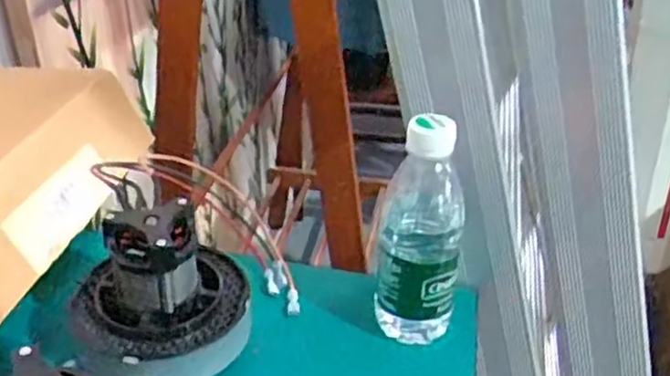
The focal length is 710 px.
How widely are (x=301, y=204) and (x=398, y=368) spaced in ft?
5.07

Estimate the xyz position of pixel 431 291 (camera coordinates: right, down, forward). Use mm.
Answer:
(70, 75, 511)

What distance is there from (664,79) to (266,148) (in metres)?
1.03

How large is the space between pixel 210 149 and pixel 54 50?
70.1 centimetres

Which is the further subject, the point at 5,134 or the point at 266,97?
the point at 266,97

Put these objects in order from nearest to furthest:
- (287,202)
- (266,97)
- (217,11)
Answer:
(217,11)
(266,97)
(287,202)

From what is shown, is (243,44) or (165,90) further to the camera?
(243,44)

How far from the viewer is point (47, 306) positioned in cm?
56.0

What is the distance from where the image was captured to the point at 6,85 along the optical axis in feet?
2.09

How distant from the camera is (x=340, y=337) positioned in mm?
550

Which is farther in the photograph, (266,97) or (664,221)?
(266,97)

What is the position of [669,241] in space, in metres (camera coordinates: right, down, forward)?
(0.667, 0.106, 1.407)

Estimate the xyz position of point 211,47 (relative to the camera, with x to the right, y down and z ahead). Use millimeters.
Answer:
(-285, -325, 1626)

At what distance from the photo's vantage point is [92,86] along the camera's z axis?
65.5 cm

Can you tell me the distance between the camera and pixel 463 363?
0.52 metres

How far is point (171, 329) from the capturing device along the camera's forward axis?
0.49 metres

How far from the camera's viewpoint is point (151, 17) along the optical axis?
1.21 meters

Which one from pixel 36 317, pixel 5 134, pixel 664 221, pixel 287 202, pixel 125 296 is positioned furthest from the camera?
pixel 287 202

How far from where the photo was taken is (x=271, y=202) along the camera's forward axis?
6.555 feet

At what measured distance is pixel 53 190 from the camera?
22.35 inches

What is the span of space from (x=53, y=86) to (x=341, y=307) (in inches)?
12.95

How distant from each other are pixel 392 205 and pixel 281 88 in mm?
1298

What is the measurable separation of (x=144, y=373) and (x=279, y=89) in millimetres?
1372
